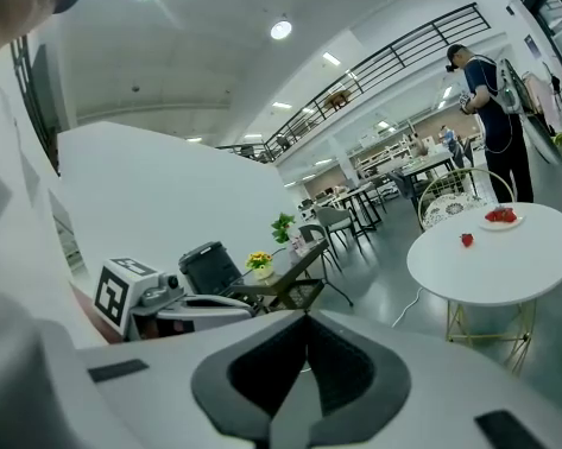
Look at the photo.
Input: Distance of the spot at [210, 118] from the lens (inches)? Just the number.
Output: 219.7
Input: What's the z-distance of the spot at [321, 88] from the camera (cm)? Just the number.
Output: 450.9
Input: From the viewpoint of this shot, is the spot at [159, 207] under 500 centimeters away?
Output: yep
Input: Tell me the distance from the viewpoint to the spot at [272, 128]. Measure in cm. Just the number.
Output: 595.4
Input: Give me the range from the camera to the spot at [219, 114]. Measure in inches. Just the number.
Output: 221.2
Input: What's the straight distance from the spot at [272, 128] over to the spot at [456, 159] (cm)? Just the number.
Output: 576.6
